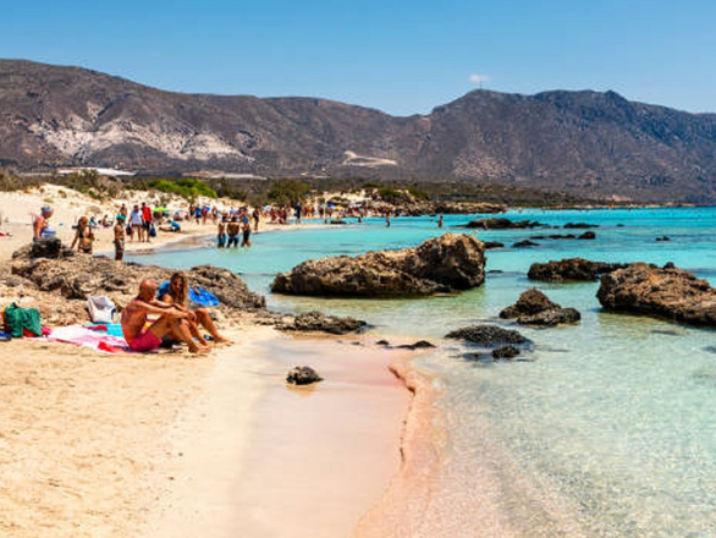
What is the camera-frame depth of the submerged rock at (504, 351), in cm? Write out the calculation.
Opposite edges: (491, 352), (520, 351)
Physical size parallel to the image plane ~ 40.2 cm
Size in the image = sqrt((520 - 491)**2 + (352 - 351)**2) = 29 px
Focal length ~ 750 px
Depth = focal length * physical size / size in the image = 750 * 40.2 / 29 = 1039.7 cm
